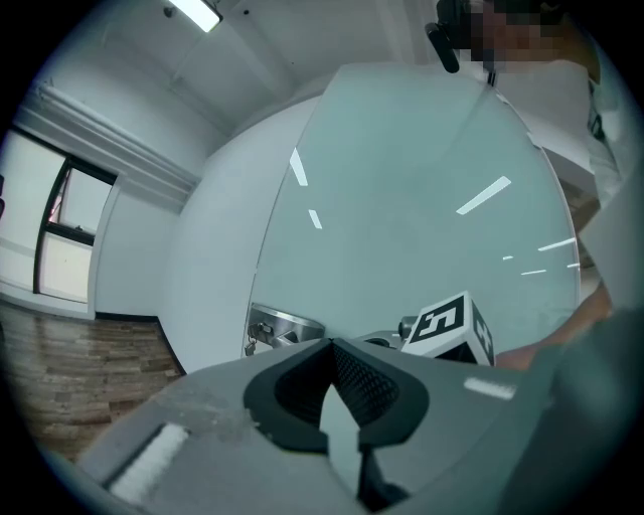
[INFO] distance camera to the spot at pixel <263, 338>: 11.6 inches
[INFO] distance camera to the spot at pixel <235, 155>: 44.2 inches
[INFO] viewer distance to the spot at pixel <201, 163>: 66.2 inches
